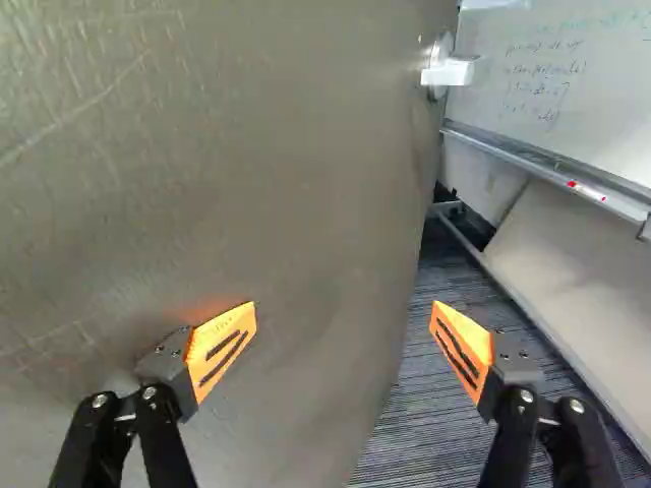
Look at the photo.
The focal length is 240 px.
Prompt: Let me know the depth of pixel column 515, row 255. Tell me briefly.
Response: Around 123.3 cm.

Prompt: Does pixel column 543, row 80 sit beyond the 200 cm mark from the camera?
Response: no

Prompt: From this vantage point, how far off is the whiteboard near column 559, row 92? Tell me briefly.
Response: Its depth is about 79.0 cm.

